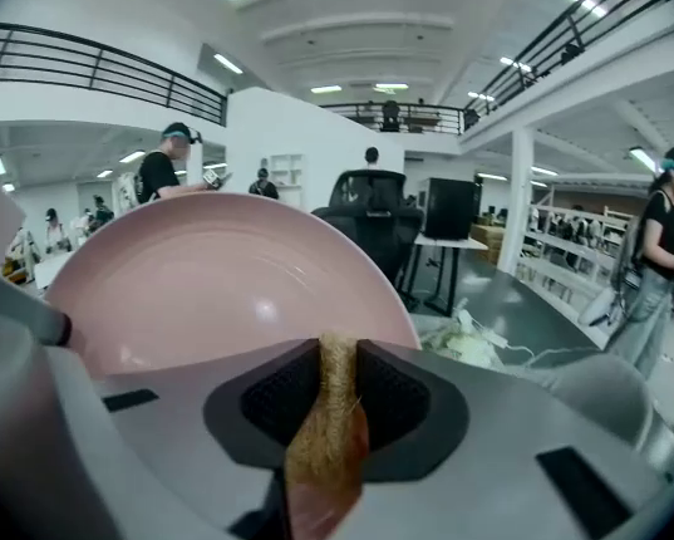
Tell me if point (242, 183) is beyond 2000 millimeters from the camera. yes
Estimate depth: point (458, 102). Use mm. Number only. 3490
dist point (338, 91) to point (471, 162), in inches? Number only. 179.0
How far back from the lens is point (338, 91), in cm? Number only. 428.9
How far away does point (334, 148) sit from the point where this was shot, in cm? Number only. 311.7
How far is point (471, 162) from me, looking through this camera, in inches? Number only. 162.4
